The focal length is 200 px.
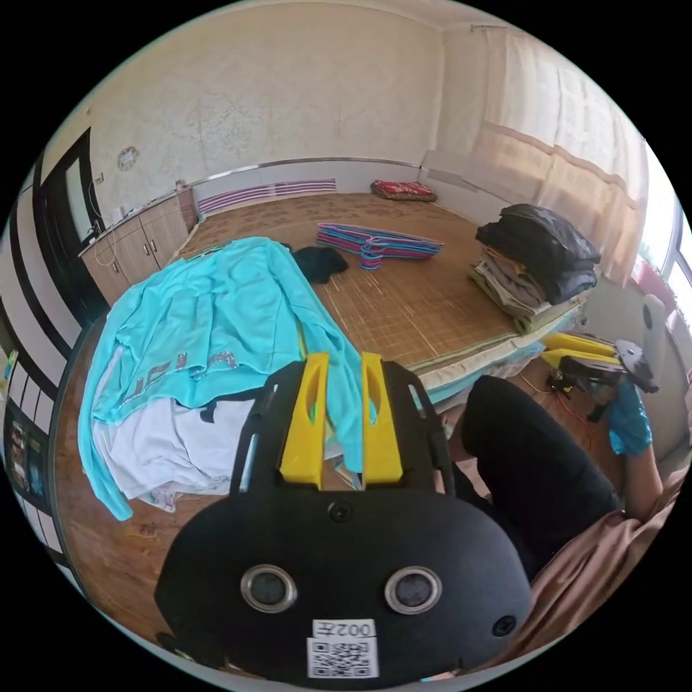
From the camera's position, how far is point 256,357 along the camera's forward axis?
0.966 feet

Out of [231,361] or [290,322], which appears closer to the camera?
[231,361]

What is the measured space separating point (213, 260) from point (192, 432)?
0.46 meters

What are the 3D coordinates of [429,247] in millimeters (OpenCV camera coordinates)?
(281, -371, 635)

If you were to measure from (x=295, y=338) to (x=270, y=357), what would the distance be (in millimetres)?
67

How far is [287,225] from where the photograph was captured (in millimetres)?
925

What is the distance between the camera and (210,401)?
251 millimetres

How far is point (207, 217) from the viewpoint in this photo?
4.166ft

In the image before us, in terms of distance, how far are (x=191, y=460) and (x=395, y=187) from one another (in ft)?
7.11

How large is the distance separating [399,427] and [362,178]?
2.28m

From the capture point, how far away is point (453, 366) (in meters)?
0.39

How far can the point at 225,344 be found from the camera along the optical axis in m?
0.30

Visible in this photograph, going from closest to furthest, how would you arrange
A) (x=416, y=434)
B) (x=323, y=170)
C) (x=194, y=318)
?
(x=416, y=434) < (x=194, y=318) < (x=323, y=170)

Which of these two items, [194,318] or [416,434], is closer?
[416,434]

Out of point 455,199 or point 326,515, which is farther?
point 455,199

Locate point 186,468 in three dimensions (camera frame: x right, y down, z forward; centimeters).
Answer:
(-26.1, 18.4, 23.0)

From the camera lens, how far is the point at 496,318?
50.4 cm

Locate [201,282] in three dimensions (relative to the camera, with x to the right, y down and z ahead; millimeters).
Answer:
(-393, -186, 437)

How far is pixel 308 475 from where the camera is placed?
0.06m

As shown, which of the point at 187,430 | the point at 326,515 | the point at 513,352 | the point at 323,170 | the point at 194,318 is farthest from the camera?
the point at 323,170

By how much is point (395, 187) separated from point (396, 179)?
0.34m

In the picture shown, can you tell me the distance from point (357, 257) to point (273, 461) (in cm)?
70.7

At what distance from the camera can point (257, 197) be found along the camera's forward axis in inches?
53.85
